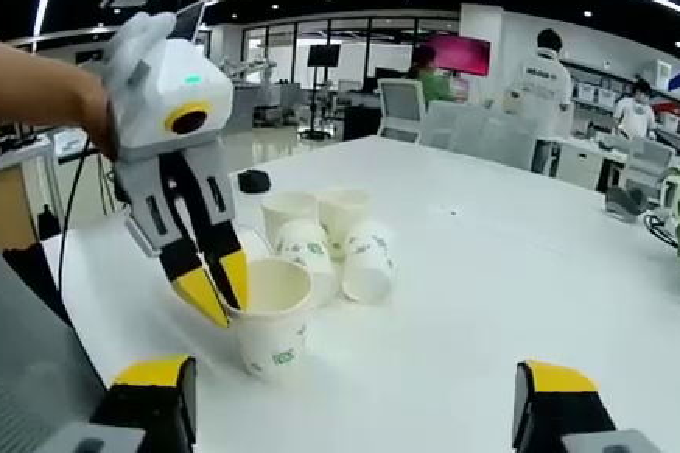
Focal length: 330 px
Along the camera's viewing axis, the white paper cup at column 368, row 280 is 13.7 in out.
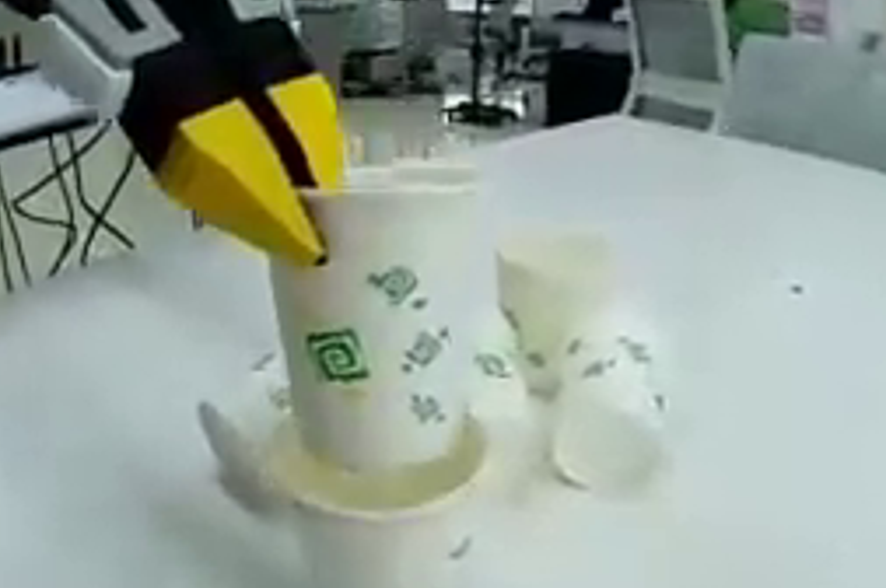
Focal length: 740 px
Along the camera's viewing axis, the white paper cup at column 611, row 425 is 13.4 in out.
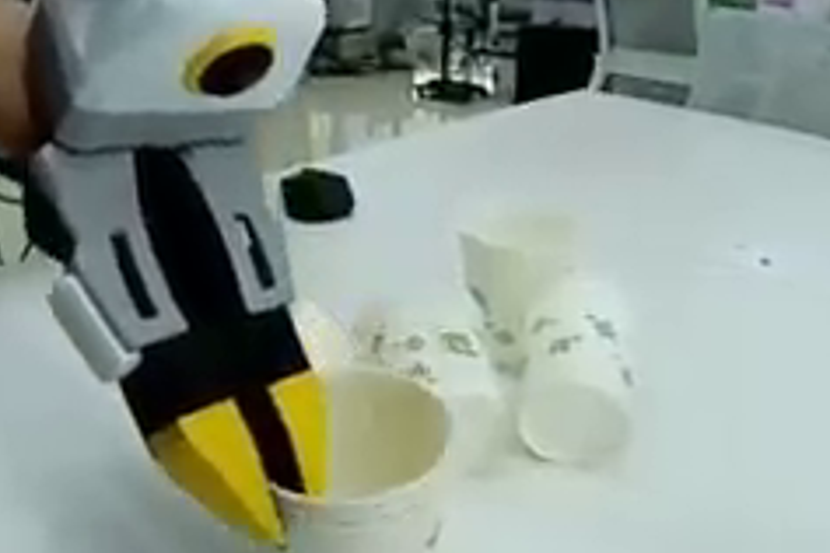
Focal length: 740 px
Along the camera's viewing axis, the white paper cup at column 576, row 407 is 13.6 in out.
